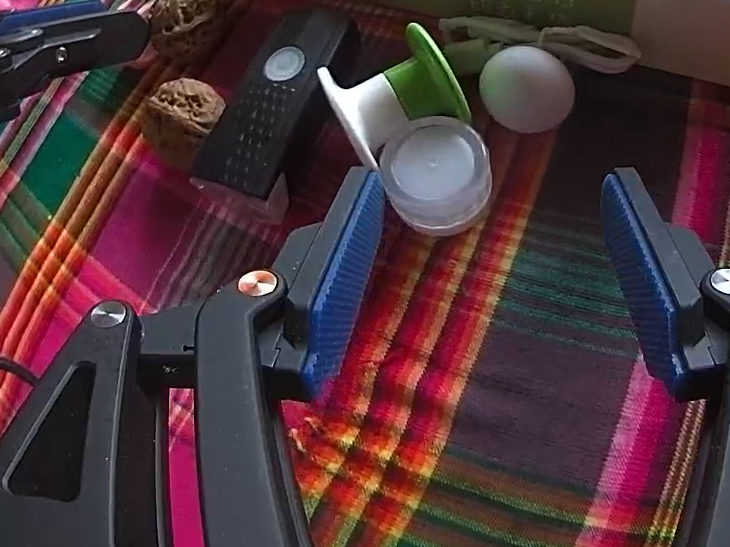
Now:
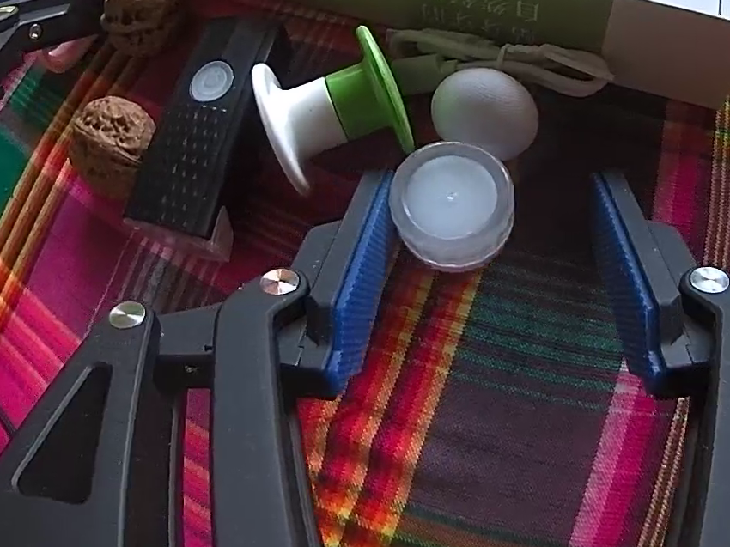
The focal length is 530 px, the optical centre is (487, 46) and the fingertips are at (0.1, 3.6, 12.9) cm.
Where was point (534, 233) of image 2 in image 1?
[568, 195]
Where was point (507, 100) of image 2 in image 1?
[546, 75]
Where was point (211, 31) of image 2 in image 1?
[286, 21]
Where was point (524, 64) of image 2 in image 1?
[561, 44]
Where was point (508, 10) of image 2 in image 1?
out of view
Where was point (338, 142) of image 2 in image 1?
[398, 117]
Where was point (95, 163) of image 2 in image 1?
[168, 136]
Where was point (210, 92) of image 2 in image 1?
[282, 73]
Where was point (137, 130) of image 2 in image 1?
[210, 106]
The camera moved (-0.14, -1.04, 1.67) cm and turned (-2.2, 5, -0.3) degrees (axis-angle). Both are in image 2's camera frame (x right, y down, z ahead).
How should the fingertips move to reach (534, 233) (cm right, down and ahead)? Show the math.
Same point in image 1: (568, 195)
Lens distortion: small
With the camera's turn undone = (568, 195) rotated by (2.2, -5, 0.3) degrees = (520, 172)
Disparity in y = 172 − 233 = -61 px
Pixels from centre = 172 − 46 = 126 px
Depth = (focal length × move down − pixels from centre × move ahead) ÷ disparity = (530 × (-1.04) − 126 × 1.67) ÷ (-61) = (-551.2 − 210.42) ÷ (-61) = -761.62 ÷ (-61) = 12.5 cm
Right of the camera ≈ 1.2 cm
Down from the camera ≈ 4.6 cm
From the fingertips = (right, down, depth) − fingertips = (1.2, 4.6, 12.5) − (0.1, 3.6, 12.9) = (1.1, 1.0, -0.4) cm
If I closed now, would that point be between the fingertips? yes
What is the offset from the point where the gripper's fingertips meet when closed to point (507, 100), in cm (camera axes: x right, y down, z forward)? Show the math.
Same point in image 1: (546, 75)
Lens distortion: small
With the camera's turn undone = (546, 75) rotated by (2.2, -5, 0.3) degrees = (499, 55)
Disparity in y = 55 − 100 = -45 px
Pixels from centre = 55 − 46 = 9 px
Depth = (focal length × move down − pixels from centre × move ahead) ÷ disparity = (530 × (-1.04) − 9 × 1.67) ÷ (-45) = (-551.2 − 15.03) ÷ (-45) = -566.23 ÷ (-45) = 12.6 cm
Right of the camera = (x − centre x) × depth ÷ focal length = (507 − 487) × 12.6 ÷ 530 = 0.5 cm
Down from the camera = (y − centre y) × depth ÷ focal length = (100 − 46) × 12.6 ÷ 530 = 1.3 cm
From the fingertips = (right, down, depth) − fingertips = (0.5, 1.3, 12.6) − (0.1, 3.6, 12.9) = (0.4, -2.3, -0.3) cm
If I closed now, would that point be between the fingertips? no
